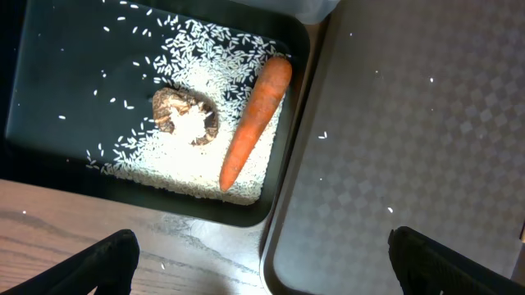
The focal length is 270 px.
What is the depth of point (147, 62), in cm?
25.2
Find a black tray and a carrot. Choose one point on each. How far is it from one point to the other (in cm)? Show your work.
Black tray: pixel (37, 166), depth ≈ 25.2 cm
Carrot: pixel (274, 78), depth ≈ 23.1 cm
Gap in the image plane ≈ 23.9 cm
Depth gap = 25.2 - 23.1 = 2.1 cm
Total distance = sqrt(gap in the image plane^2 + depth gap^2) = sqrt(23.9^2 + 2.1^2) = 24.0 cm
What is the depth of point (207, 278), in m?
0.28
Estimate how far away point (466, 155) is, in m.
0.28
